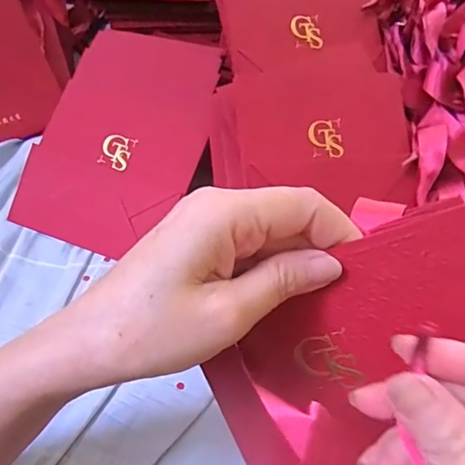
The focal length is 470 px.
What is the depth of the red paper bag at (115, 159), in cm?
41.7
